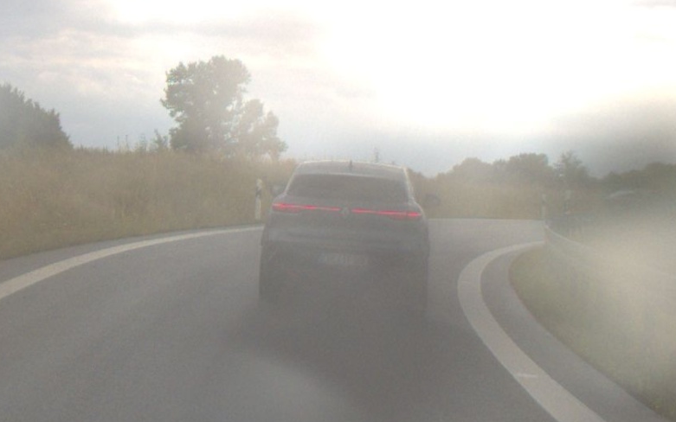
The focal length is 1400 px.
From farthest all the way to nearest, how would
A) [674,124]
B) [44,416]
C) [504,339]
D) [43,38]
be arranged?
[43,38], [504,339], [674,124], [44,416]

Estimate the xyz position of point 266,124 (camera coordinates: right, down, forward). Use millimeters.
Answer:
(-701, -794, 13577)

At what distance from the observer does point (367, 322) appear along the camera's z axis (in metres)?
13.6

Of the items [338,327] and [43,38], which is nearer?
[338,327]

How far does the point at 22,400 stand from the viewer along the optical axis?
8.16m

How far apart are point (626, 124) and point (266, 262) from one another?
522cm

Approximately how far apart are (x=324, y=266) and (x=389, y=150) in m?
1.26

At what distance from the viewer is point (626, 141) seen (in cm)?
920

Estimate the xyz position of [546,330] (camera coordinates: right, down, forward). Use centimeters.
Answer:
(206, 113, 1420)

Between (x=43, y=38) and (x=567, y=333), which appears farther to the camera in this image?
(x=43, y=38)

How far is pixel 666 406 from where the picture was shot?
9806 mm

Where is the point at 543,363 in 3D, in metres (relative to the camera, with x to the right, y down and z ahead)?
(1.66, 1.18, 11.66)

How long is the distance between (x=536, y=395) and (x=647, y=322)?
6.18 metres

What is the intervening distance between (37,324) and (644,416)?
497cm

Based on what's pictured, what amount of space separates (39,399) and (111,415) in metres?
0.71

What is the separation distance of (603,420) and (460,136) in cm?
515

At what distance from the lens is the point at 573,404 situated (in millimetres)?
9487

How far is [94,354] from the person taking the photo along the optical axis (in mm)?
10136

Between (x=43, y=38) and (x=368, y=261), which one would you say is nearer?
(x=368, y=261)

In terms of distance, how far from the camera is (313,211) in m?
13.6

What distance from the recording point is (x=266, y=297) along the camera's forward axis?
44.8ft

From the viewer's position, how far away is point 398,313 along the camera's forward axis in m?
13.6

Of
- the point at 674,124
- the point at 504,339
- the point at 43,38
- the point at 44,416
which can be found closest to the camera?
the point at 44,416
